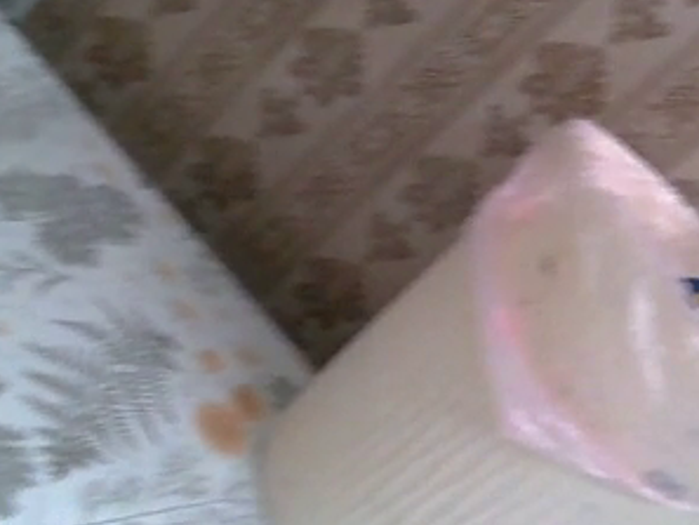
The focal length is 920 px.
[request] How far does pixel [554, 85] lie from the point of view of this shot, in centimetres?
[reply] Estimated at 69.4cm.
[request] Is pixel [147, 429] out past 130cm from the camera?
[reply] No.
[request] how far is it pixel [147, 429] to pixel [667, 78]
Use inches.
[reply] Roughly 17.4in in a straight line.
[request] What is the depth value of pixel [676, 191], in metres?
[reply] Approximately 0.685m.
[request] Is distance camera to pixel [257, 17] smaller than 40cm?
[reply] No.
